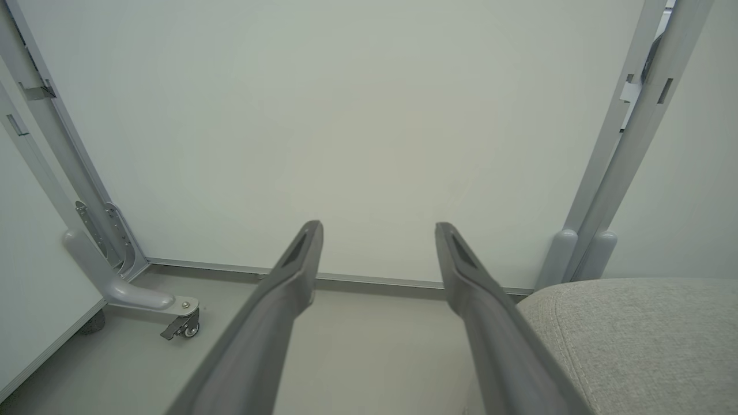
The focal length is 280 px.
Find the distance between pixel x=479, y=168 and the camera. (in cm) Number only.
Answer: 46.8
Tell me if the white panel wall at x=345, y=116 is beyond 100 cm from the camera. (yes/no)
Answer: No.
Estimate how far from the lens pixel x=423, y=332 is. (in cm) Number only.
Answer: 58.9
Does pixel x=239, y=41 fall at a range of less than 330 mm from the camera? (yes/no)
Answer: No.
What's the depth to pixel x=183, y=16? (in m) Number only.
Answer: 0.402
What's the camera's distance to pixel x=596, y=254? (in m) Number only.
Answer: 0.505
